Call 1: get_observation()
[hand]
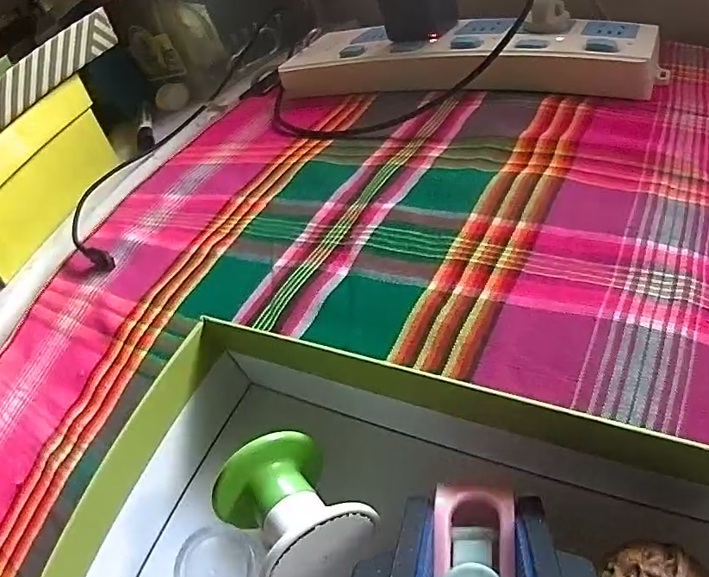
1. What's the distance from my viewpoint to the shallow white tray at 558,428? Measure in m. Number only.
0.106
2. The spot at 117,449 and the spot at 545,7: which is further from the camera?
spot at 545,7
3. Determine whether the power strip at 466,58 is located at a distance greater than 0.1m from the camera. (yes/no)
yes
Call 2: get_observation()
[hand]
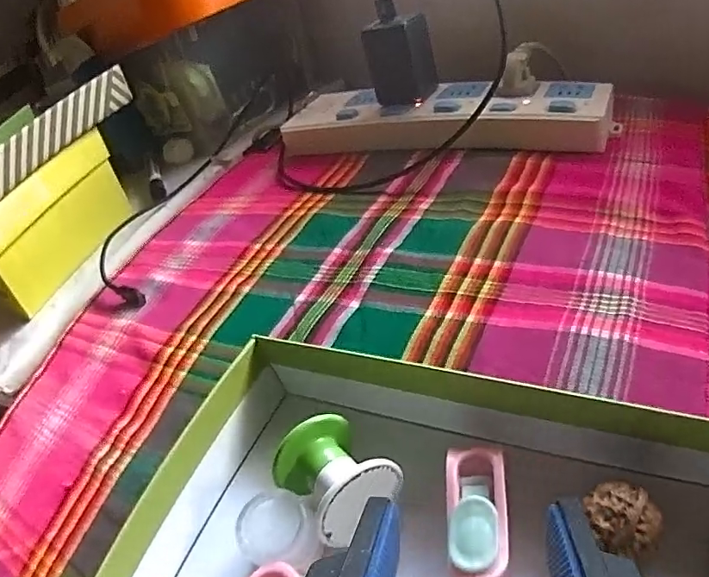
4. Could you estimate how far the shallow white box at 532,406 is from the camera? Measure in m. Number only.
0.155
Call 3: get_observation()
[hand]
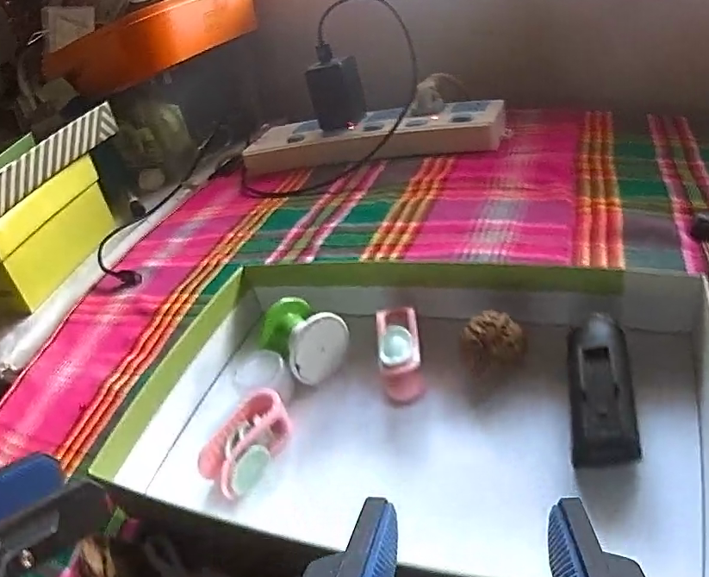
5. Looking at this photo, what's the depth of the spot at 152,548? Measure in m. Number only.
0.194
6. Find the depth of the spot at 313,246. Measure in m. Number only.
0.369
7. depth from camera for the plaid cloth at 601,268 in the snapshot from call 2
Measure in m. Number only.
0.230
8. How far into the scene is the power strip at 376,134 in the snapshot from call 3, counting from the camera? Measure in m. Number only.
0.467
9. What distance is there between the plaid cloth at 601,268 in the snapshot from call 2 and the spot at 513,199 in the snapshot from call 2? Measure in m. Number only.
0.080
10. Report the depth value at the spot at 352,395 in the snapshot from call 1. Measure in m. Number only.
0.146
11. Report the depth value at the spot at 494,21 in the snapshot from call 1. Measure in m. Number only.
0.323
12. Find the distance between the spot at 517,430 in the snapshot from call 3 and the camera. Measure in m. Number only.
0.198
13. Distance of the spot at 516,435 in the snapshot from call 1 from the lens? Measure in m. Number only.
0.117
